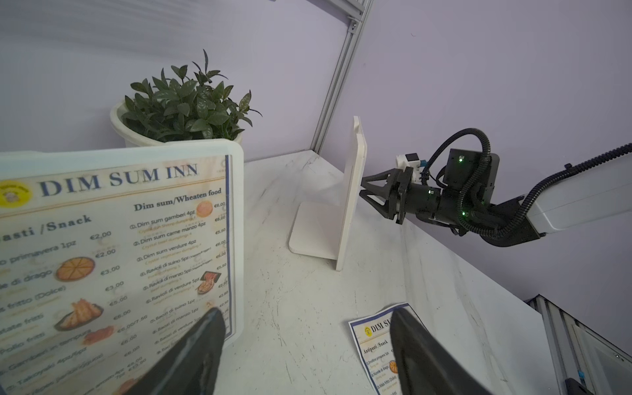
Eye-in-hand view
Question: How far does the arm still need to advance before the fingertips are even with the white stand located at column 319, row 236?
Options: 54.0 centimeters | 30.3 centimeters
Answer: 30.3 centimeters

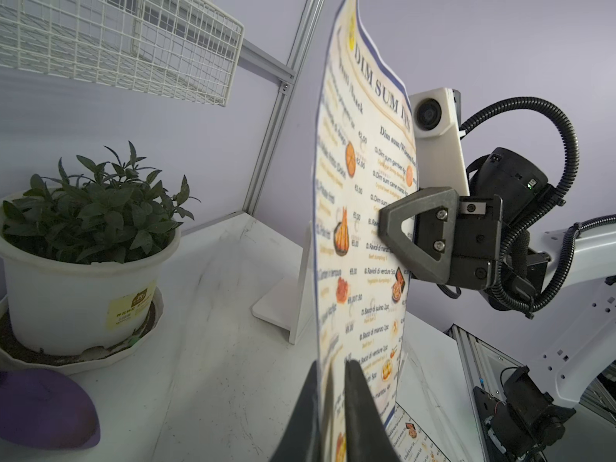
Question: How far does the arm still need to advance before the fingertips are even with the potted plant?
Options: 28.9 centimeters | 17.6 centimeters
Answer: 17.6 centimeters

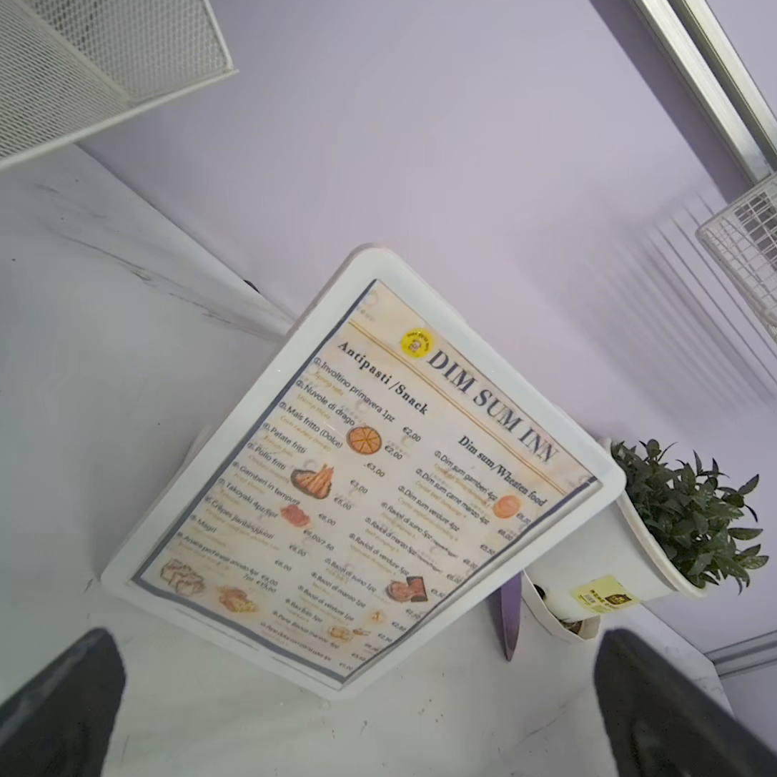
Question: How far does the arm still need to advance before the fingertips are even with the menu?
Options: 7.2 centimeters | 12.0 centimeters
Answer: 12.0 centimeters

